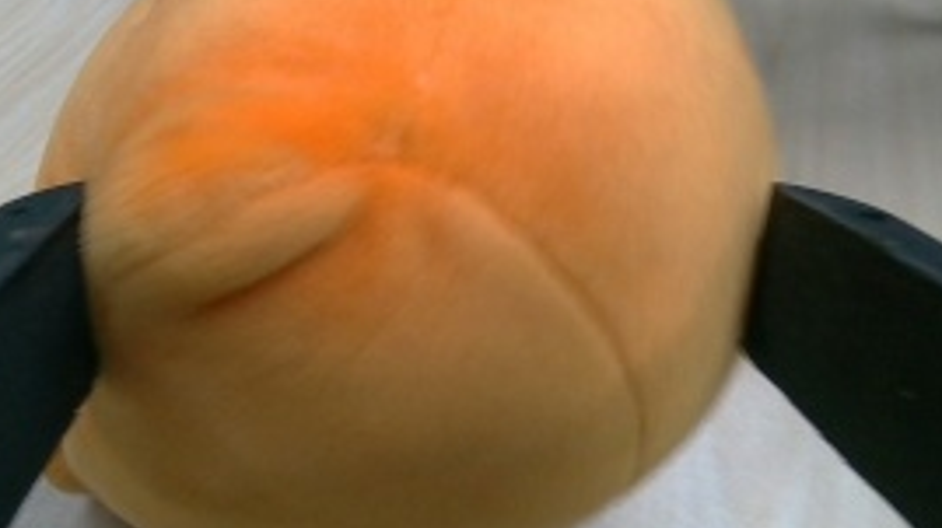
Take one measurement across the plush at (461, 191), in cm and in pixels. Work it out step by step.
Real size ≈ 7.8 cm
Opposite edges: (87, 210), (772, 177)
Apparent size = sqrt((772 - 87)^2 + (210 - 177)^2) = 686 px
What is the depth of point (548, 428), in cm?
7.2
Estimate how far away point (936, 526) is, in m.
0.067
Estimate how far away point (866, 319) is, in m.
0.074
